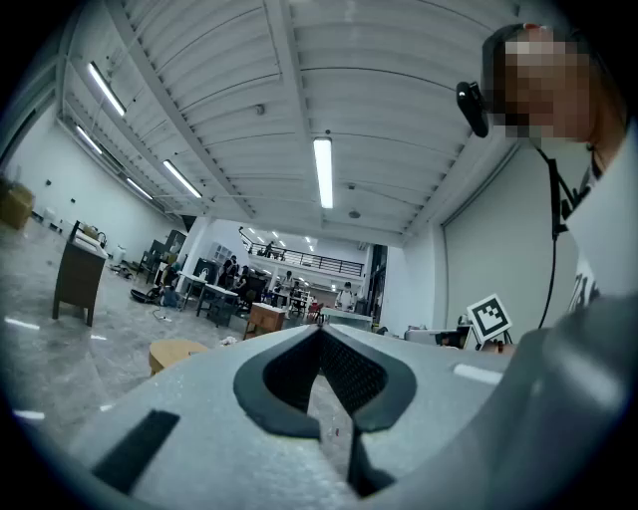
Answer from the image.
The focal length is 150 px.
Quick one: depth of the spot at <419, 131>? Use feet. Reply in plain English.
=> Looking through the camera, the spot at <419, 131> is about 4.0 ft away.
Quick one: depth of the spot at <252, 328>? Use feet. Reply in plain English.
=> Looking through the camera, the spot at <252, 328> is about 9.4 ft away.
Quick one: depth of the spot at <381, 223>? Use feet. Reply in plain English.
=> Looking through the camera, the spot at <381, 223> is about 10.1 ft away.
Quick one: depth of the spot at <275, 213>? Use feet. Reply in plain English.
=> Looking through the camera, the spot at <275, 213> is about 12.1 ft away.
Quick one: depth of the spot at <428, 283>? Use feet. Reply in plain English.
=> Looking through the camera, the spot at <428, 283> is about 6.5 ft away.
